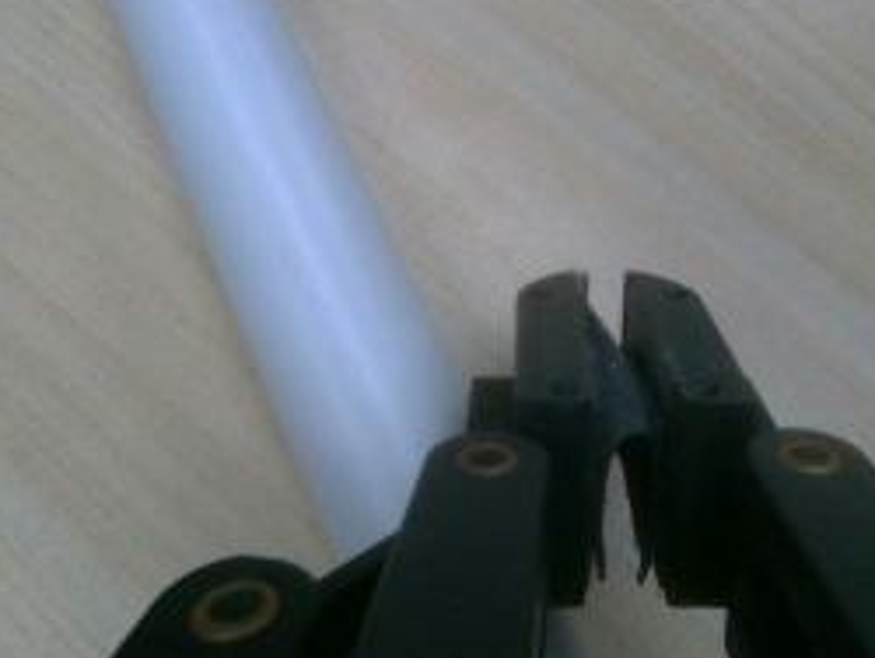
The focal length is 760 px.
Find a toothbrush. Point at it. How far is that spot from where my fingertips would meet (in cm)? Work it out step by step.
Where the fingertips would meet: at (590, 327), depth ~ 11.2 cm
Toothbrush: at (271, 232), depth ~ 11.7 cm
Ahead = object depth - fingertip depth = 11.7 - 11.2 = 0.5 cm
Right of the fingertips ~ -4.9 cm
Down from the fingertips ~ -1.4 cm
Total distance = sqrt(ahead**2 + right**2 + down**2) = sqrt(0.5**2 + (-4.9)**2 + (-1.4)**2) = 5.1 cm
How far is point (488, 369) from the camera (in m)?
0.13
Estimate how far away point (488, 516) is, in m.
0.06
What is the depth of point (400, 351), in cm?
9.7
